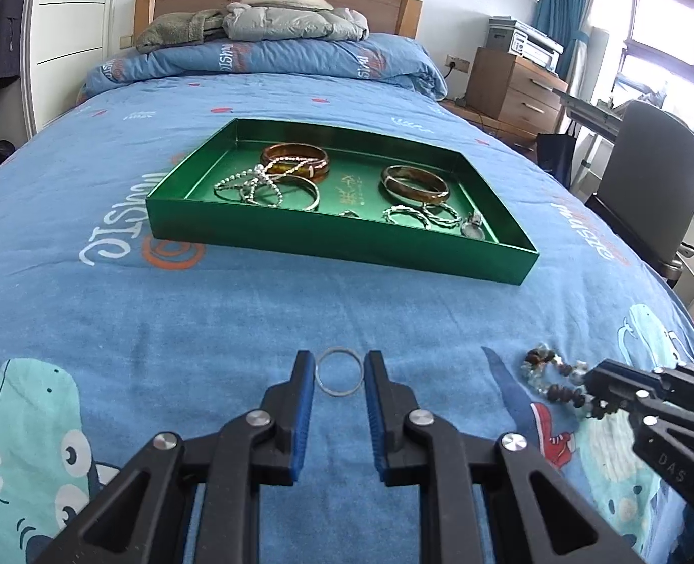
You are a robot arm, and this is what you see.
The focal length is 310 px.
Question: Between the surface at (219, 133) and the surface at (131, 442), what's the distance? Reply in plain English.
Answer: The surface at (219, 133) and the surface at (131, 442) sit about 30.5 centimetres from each other.

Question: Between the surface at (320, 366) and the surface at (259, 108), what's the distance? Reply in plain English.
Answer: The surface at (320, 366) and the surface at (259, 108) sit about 53.6 centimetres from each other.

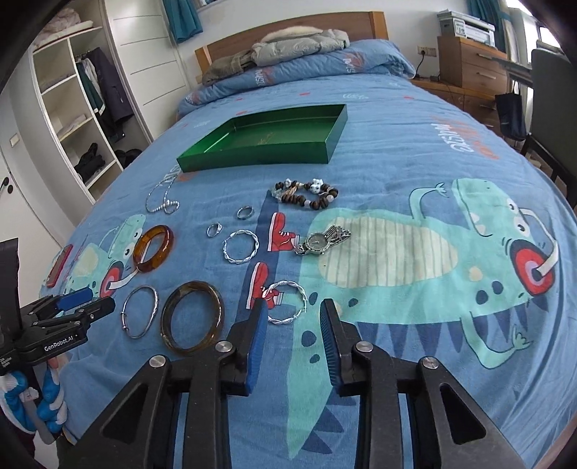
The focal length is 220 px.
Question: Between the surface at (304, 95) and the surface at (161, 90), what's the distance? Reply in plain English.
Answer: The surface at (304, 95) and the surface at (161, 90) sit about 143.2 centimetres from each other.

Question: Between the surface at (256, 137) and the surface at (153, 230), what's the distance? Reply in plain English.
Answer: The surface at (256, 137) and the surface at (153, 230) sit about 27.9 centimetres from each other.

